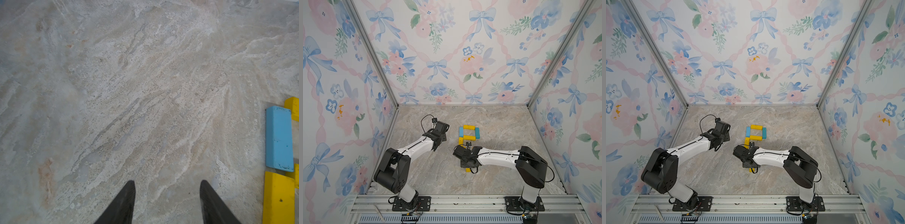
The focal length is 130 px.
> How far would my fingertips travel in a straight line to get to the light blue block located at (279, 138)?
19 cm
